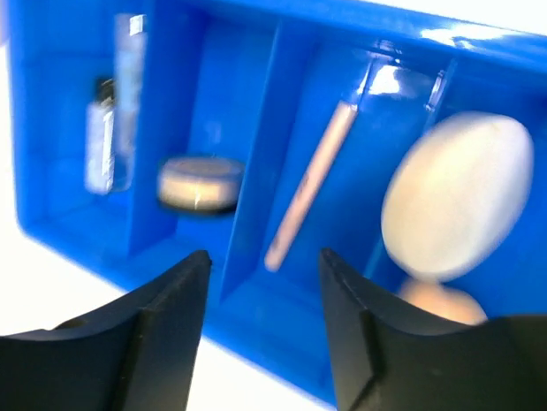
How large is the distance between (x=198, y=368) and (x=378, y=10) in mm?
145

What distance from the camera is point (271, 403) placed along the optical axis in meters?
0.326

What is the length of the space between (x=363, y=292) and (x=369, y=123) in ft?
0.500

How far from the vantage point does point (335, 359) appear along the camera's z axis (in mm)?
89

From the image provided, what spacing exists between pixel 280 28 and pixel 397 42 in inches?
2.37

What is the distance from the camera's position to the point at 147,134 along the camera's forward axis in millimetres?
234

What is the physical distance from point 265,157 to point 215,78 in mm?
81

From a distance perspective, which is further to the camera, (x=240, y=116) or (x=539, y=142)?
(x=240, y=116)

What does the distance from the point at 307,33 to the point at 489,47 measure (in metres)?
0.091

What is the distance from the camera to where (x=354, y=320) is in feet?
0.241

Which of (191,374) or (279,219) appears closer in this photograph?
(191,374)

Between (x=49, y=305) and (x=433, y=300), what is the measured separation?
445 millimetres

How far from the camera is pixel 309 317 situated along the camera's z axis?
24.6 cm

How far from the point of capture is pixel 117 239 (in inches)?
10.80

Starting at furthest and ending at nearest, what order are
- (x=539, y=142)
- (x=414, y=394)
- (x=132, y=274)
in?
(x=132, y=274)
(x=539, y=142)
(x=414, y=394)

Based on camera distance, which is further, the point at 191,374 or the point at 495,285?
the point at 495,285

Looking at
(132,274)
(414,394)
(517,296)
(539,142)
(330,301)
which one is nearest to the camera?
(414,394)

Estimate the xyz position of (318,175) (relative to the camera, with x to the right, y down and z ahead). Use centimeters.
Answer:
(3.0, -2.0, 23.4)

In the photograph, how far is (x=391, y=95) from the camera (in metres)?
0.211

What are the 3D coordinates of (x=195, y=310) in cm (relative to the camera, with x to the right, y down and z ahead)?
(-2.5, 3.4, 11.1)

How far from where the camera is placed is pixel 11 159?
248 mm

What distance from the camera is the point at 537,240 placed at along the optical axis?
19.9cm

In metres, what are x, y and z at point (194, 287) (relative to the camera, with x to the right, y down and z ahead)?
(-0.025, 0.026, 0.112)
